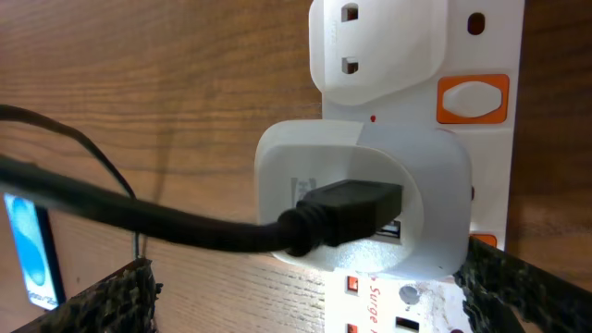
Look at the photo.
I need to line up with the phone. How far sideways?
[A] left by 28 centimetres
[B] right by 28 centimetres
A
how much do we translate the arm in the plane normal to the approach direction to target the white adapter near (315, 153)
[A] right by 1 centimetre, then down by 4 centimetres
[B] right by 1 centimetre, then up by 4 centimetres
B
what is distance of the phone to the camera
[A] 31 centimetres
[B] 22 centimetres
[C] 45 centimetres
A
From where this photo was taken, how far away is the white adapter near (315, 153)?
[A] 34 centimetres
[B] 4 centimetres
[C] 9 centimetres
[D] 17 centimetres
C
